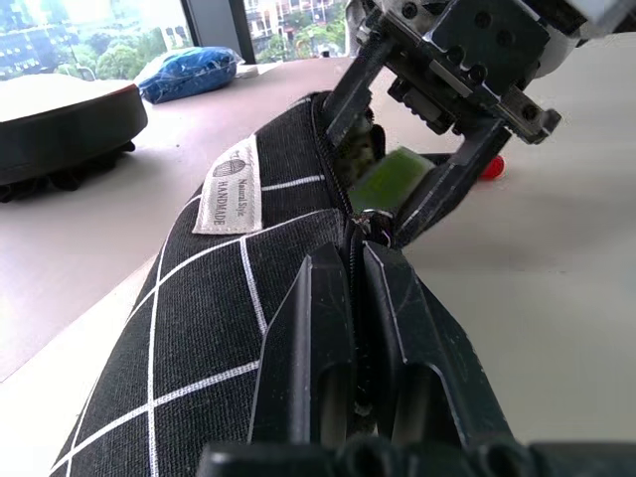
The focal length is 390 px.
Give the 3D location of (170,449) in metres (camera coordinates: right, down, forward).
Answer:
(-0.035, 0.050, 0.092)

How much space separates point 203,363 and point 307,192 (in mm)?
66

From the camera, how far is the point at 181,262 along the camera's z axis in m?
0.133

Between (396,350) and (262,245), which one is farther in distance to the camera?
(262,245)

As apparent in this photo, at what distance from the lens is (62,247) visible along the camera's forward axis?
275 mm

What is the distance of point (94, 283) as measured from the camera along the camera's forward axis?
0.760ft

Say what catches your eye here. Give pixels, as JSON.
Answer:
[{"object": "red marker", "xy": [492, 167]}]

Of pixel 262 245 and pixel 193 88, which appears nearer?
pixel 262 245

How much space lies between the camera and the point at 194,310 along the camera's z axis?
0.375 feet

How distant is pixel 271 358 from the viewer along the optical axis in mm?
64

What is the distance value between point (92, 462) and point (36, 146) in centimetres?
30.5

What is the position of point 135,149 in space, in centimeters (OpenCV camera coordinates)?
(-20.4, -10.2, 43.9)

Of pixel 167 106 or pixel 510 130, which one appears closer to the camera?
pixel 510 130

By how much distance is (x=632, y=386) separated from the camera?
5.23 inches

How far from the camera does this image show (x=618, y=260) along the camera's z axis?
18.0 centimetres

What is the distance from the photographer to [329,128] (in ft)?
0.508

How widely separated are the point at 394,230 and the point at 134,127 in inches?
12.36

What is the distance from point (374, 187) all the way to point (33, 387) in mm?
175
